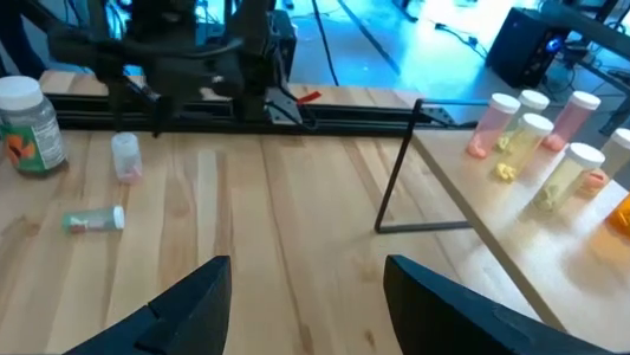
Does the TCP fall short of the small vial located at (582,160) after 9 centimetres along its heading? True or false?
True.
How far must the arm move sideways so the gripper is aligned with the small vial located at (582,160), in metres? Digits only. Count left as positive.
-0.227
